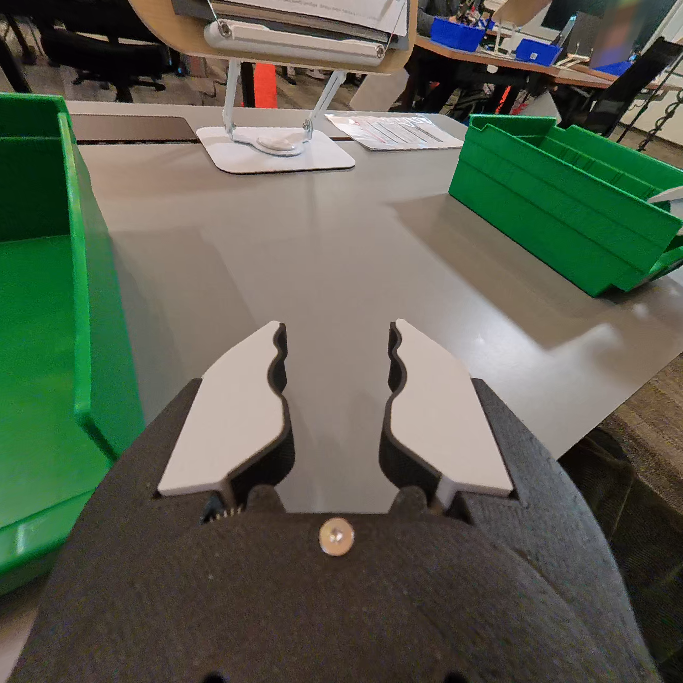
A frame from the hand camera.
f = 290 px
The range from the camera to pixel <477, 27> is 200 centimetres.
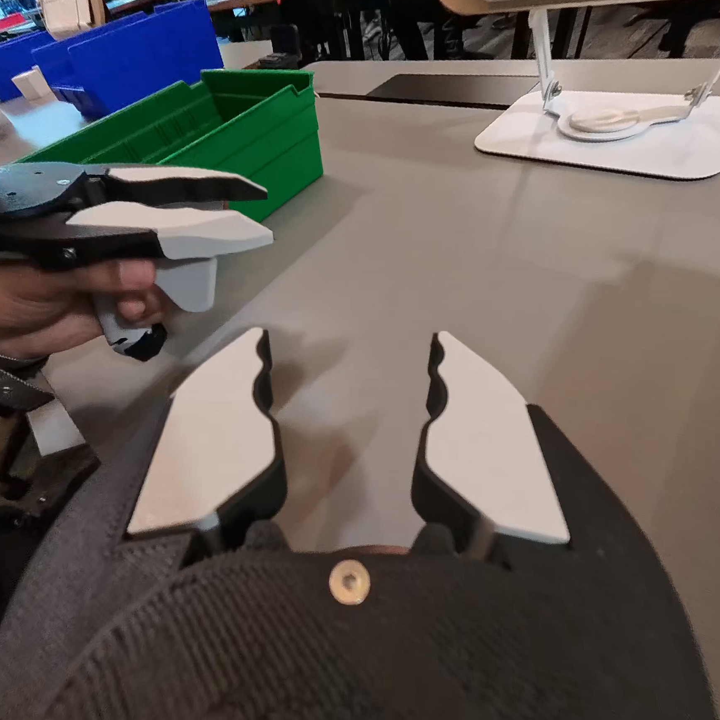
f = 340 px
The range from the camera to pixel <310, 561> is 5 centimetres.
